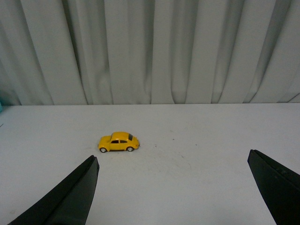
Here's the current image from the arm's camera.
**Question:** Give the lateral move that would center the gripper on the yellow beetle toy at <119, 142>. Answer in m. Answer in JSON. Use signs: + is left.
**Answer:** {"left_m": 0.085}

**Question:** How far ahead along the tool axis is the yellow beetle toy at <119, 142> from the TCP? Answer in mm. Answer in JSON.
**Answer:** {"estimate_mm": 292}

